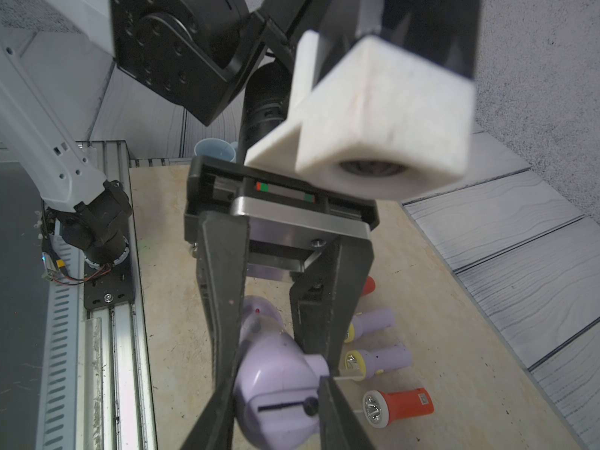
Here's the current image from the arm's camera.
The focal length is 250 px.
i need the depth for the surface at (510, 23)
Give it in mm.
That's 565 mm.

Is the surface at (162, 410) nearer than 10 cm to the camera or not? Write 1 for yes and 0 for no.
0

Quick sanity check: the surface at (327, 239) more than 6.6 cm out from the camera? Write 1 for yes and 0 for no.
1

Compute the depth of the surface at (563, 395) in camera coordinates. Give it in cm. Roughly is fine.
Depth: 52 cm.

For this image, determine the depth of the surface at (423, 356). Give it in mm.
Roughly 502 mm from the viewpoint.

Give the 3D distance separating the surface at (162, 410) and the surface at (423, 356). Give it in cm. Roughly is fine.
Around 47 cm.

